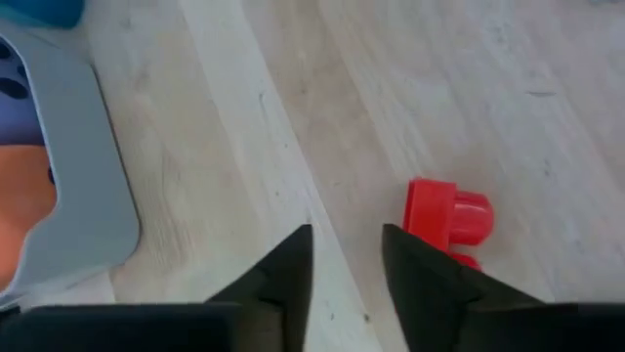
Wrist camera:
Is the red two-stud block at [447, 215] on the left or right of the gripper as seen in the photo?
right

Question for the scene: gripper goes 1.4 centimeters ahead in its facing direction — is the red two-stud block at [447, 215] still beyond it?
yes

